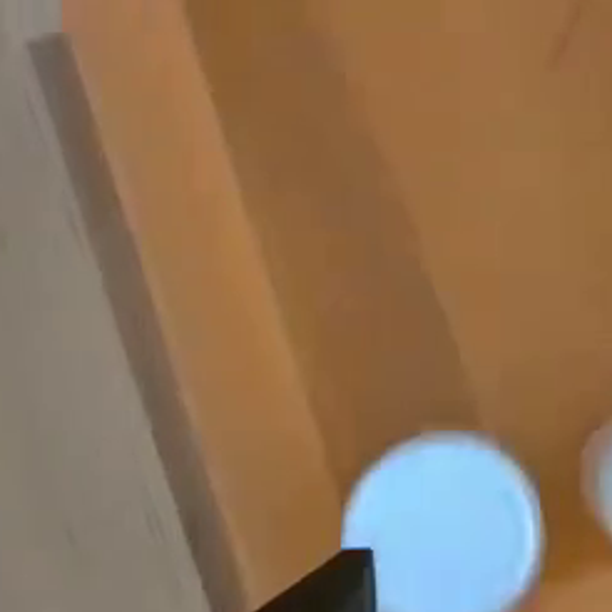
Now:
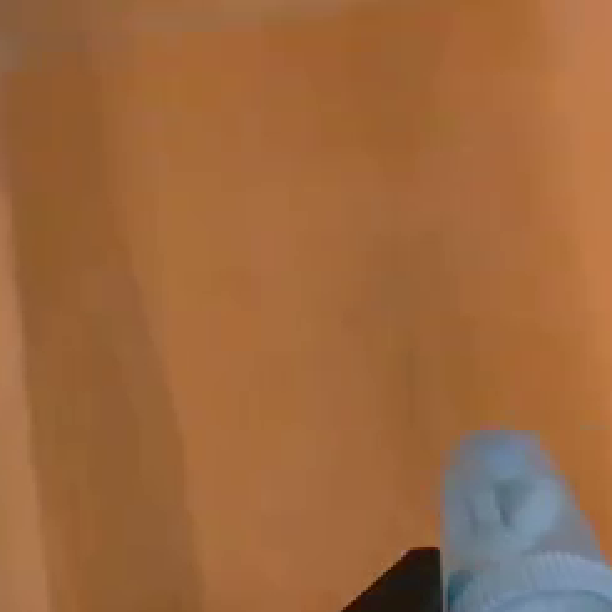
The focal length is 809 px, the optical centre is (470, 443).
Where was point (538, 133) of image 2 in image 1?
out of view
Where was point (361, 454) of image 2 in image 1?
out of view
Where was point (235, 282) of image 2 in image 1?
[453, 30]
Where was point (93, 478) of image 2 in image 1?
[343, 263]
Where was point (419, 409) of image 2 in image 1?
out of view
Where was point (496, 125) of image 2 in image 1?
out of view
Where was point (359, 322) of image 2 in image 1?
[594, 47]
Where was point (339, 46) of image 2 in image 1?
out of view
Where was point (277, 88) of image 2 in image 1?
out of view
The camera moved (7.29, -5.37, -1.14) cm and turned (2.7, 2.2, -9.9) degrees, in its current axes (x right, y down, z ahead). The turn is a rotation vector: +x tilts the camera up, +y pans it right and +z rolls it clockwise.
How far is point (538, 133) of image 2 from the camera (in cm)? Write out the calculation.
Same point in image 1: out of view, so can't triangulate
Estimated depth ≈ 23.3 cm
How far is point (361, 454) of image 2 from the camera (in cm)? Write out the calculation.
Same point in image 1: out of view, so can't triangulate
Estimated depth ≈ 22.8 cm
